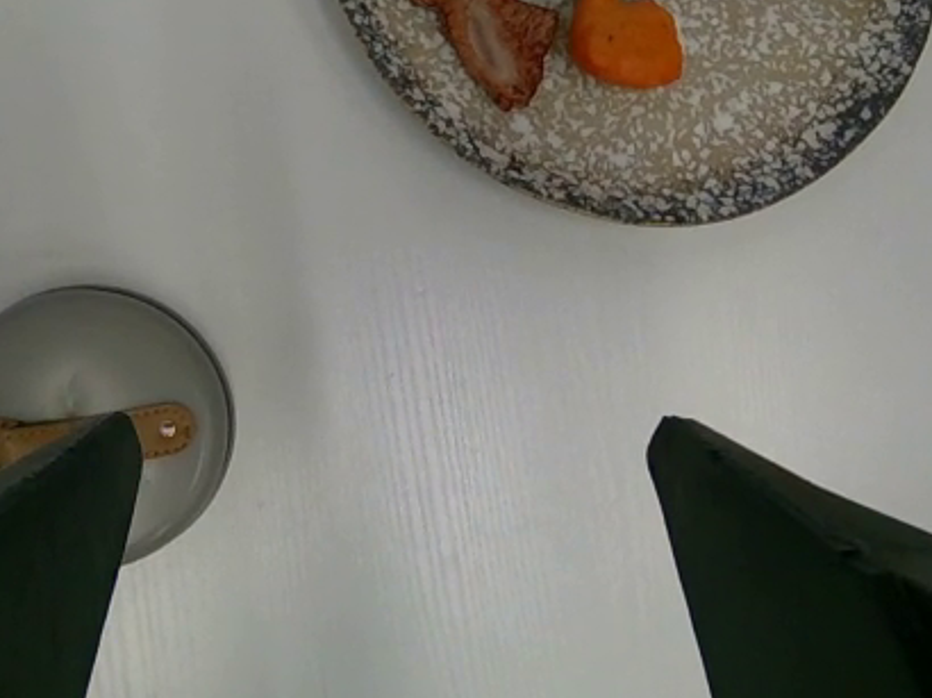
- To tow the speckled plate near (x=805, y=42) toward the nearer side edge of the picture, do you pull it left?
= no
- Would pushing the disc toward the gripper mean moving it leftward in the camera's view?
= no
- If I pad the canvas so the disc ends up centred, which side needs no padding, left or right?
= right
